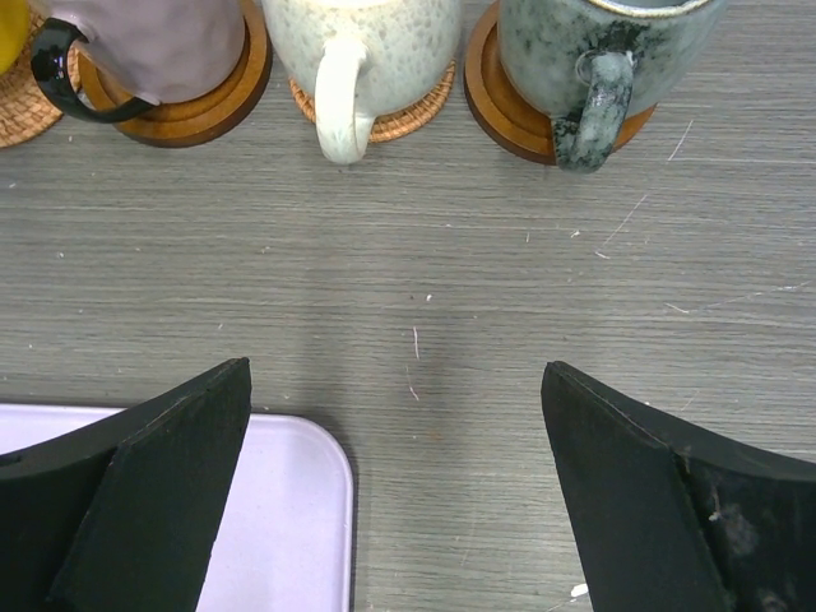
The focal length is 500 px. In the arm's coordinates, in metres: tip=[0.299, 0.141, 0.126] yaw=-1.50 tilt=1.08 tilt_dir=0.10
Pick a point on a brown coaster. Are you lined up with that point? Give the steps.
Brown coaster: at (511, 121)
Going straight down, the gripper lands at: (408, 391)
Gap right in the image ≈ 0.057 m
Gap up in the image ≈ 0.143 m
Image right, in the arm's axes = (cos(yaw), sin(yaw)) = (cos(-1.50), sin(-1.50)) = (0.071, -0.997)
Image up, in the arm's axes = (-sin(yaw), cos(yaw)) = (0.997, 0.071)
Move = gap right × image right + gap up × image up = 0.057 × (0.071, -0.997) + 0.143 × (0.997, 0.071) = (0.147, -0.047) m
Goal = tip + move = (0.299, 0.141) + (0.147, -0.047) = (0.446, 0.094) m
Length of the move = √(0.147² + (-0.047)²) = 0.154 m
Lined up (within 0.02 m)? 0.154 ≥ 0.02, so no
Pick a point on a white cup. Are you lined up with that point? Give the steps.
White cup: at (370, 58)
Going straight down, the gripper lands at: (408, 391)
Gap right in the image ≈ -0.013 m
Gap up in the image ≈ 0.135 m
Image right, in the arm's axes = (cos(yaw), sin(yaw)) = (cos(-1.50), sin(-1.50)) = (0.071, -0.997)
Image up, in the arm's axes = (-sin(yaw), cos(yaw)) = (0.997, 0.071)
Move = gap right × image right + gap up × image up = -0.013 × (0.071, -0.997) + 0.135 × (0.997, 0.071) = (0.134, 0.023) m
Goal = tip + move = (0.299, 0.141) + (0.134, 0.023) = (0.433, 0.164) m
Length of the move = √(0.134² + 0.023²) = 0.136 m
Lined up (within 0.02 m)? 0.136 ≥ 0.02, so no
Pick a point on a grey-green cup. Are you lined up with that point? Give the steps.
Grey-green cup: at (590, 63)
Going straight down, the gripper lands at: (408, 391)
Gap right in the image ≈ 0.076 m
Gap up in the image ≈ 0.125 m
Image right, in the arm's axes = (cos(yaw), sin(yaw)) = (cos(-1.50), sin(-1.50)) = (0.071, -0.997)
Image up, in the arm's axes = (-sin(yaw), cos(yaw)) = (0.997, 0.071)
Move = gap right × image right + gap up × image up = 0.076 × (0.071, -0.997) + 0.125 × (0.997, 0.071) = (0.130, -0.067) m
Goal = tip + move = (0.299, 0.141) + (0.130, -0.067) = (0.429, 0.074) m
Length of the move = √(0.130² + (-0.067)²) = 0.146 m
Lined up (within 0.02 m)? 0.146 ≥ 0.02, so no
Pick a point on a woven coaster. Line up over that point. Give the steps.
Woven coaster: at (392, 126)
Going straight down, the gripper lands at: (408, 391)
Gap right in the image ≈ -0.009 m
Gap up in the image ≈ 0.144 m
Image right, in the arm's axes = (cos(yaw), sin(yaw)) = (cos(-1.50), sin(-1.50)) = (0.071, -0.997)
Image up, in the arm's axes = (-sin(yaw), cos(yaw)) = (0.997, 0.071)
Move = gap right × image right + gap up × image up = -0.009 × (0.071, -0.997) + 0.144 × (0.997, 0.071) = (0.143, 0.019) m
Goal = tip + move = (0.299, 0.141) + (0.143, 0.019) = (0.442, 0.160) m
Length of the move = √(0.143² + 0.019²) = 0.144 m
Lined up before moving (within 0.02 m)? 0.144 ≥ 0.02, so no
